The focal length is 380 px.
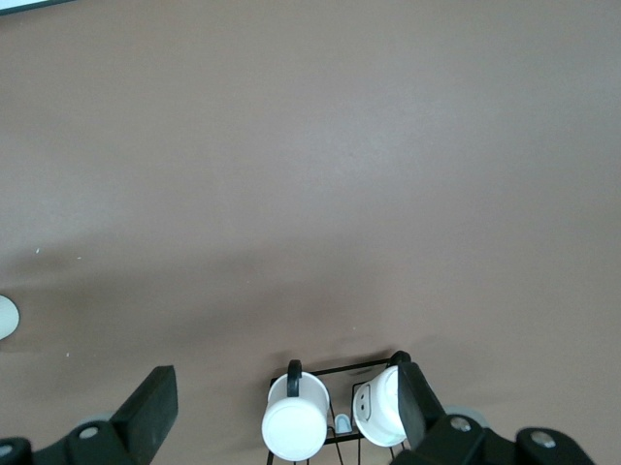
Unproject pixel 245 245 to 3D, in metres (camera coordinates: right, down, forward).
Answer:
(-0.110, 0.019, 0.618)

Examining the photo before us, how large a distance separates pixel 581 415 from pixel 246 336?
0.598m

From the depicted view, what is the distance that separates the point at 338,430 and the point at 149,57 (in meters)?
0.633

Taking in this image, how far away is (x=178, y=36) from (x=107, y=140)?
20.0cm

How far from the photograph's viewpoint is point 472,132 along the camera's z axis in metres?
0.590

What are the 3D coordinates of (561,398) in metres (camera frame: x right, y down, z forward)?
(0.431, 0.287, 0.646)

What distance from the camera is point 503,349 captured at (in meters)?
0.636

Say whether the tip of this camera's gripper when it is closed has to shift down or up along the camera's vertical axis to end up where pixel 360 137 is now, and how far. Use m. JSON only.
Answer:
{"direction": "up", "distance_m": 0.213}

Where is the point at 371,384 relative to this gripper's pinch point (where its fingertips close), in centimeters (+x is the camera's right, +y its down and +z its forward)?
(9.8, 16.7, 40.0)

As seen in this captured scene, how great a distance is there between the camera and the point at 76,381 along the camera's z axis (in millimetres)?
652

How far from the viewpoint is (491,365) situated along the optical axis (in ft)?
2.098

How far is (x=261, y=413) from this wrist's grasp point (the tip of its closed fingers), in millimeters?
561

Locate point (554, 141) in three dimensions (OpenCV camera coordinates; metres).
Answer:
(0.384, -0.147, 0.591)

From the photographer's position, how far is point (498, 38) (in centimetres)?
57.1

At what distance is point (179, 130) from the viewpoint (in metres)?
0.595

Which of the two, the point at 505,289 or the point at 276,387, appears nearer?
the point at 276,387

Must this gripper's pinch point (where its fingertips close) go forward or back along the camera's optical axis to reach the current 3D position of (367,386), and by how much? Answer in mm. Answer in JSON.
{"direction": "forward", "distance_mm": 418}

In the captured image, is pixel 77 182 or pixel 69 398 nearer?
pixel 77 182

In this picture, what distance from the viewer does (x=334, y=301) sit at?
2.062 ft

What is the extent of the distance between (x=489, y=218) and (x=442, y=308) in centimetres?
16.7

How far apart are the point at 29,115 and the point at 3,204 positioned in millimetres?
153

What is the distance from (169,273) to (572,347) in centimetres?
69.5

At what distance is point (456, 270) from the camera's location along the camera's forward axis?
2.032 feet

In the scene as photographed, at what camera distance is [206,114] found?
1.939 ft
